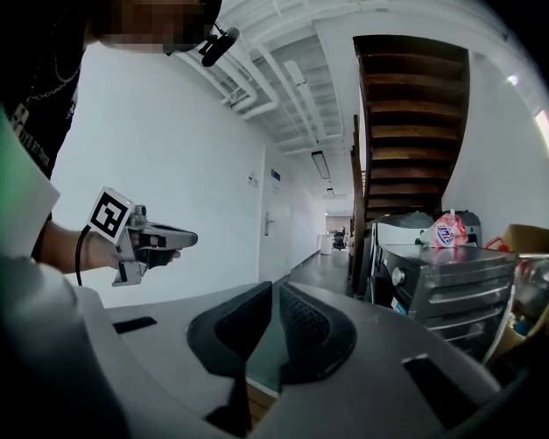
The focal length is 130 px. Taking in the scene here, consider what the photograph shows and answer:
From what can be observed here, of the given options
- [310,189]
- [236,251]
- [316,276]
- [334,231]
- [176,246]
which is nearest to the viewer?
[176,246]

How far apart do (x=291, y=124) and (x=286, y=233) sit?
188.0 cm

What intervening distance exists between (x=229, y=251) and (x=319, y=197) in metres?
3.936

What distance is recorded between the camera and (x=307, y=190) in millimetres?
3655

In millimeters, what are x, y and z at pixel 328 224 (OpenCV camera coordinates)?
(2220, 218, 5157)

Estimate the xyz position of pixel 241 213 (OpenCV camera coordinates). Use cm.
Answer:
(-37.1, -6.8, 144.0)

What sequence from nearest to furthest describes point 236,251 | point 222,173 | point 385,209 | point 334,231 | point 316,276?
point 222,173, point 236,251, point 385,209, point 316,276, point 334,231

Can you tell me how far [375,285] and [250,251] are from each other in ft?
4.355

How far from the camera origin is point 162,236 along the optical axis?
184 millimetres

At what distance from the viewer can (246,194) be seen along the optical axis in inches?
59.36

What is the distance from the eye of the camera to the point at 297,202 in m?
2.921

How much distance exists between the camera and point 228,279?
1.264 metres

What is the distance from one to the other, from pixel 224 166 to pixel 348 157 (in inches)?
108.05

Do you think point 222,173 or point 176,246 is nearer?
point 176,246

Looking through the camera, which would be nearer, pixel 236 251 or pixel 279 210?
pixel 236 251

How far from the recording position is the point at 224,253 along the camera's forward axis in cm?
123.1

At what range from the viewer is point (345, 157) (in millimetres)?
2646

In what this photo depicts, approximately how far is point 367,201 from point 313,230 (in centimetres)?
250.9

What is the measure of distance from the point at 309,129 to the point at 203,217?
1.745m

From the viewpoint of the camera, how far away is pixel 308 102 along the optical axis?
3.864ft

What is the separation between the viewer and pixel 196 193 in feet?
3.217

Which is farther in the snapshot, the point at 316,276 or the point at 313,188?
the point at 313,188

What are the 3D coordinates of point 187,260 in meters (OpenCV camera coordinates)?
(-0.682, 0.326, 0.906)
